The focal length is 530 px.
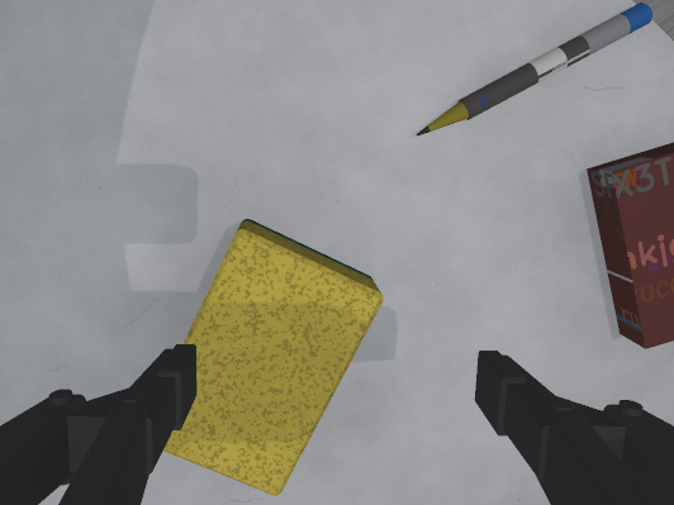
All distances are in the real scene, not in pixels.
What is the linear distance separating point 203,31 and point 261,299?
114mm

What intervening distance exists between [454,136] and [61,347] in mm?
202

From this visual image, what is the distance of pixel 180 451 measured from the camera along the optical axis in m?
0.22

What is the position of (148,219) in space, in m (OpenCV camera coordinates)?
(-0.083, -0.015, 0.230)

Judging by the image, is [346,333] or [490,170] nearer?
[346,333]

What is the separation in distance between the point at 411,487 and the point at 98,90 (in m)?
0.24

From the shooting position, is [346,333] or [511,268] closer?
[346,333]

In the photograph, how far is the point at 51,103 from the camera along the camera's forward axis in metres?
0.22

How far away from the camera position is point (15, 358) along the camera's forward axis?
23.8 centimetres

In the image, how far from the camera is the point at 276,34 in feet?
0.72

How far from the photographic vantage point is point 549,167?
242 mm

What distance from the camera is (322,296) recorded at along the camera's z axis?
8.42 inches

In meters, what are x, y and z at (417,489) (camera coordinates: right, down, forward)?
(0.040, 0.119, 0.271)

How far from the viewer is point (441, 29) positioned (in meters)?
0.22

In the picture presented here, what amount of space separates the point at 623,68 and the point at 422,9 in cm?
9.3

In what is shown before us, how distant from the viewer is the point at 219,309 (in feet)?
0.69
